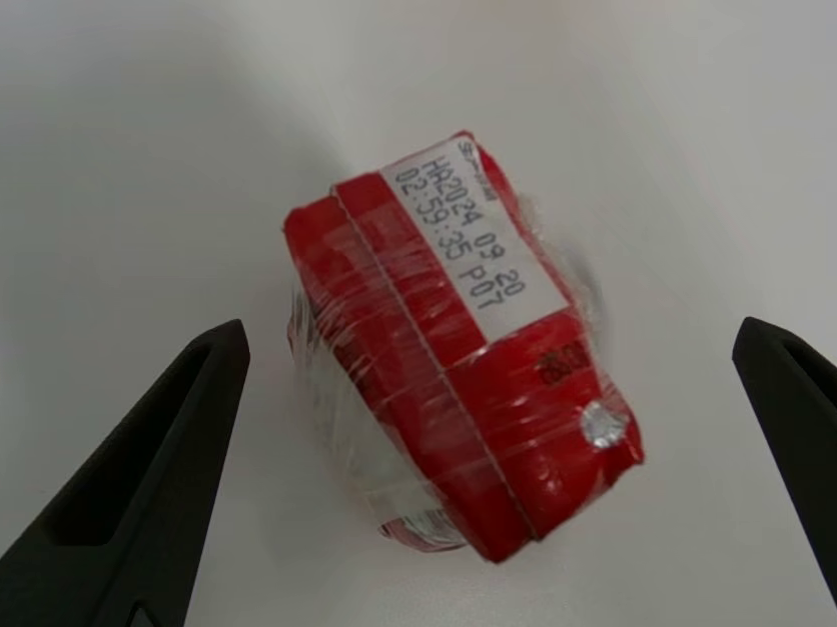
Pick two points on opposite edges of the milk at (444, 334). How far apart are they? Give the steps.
Physical span: about 4.6 cm
Edge pixels: (376, 171), (531, 541)
Span in the image = sqrt((531 - 376)^2 + (541 - 171)^2) = 401 px
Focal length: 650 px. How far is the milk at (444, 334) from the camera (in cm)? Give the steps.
Distance = focal length * physical span / span in the image = 650 * 4.6 / 401 = 7.5 cm
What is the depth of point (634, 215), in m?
0.181
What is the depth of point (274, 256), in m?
0.163
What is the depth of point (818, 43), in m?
0.203
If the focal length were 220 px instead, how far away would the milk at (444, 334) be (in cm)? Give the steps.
Distance = focal length * physical span / span in the image = 220 * 4.6 / 401 = 2.5 cm
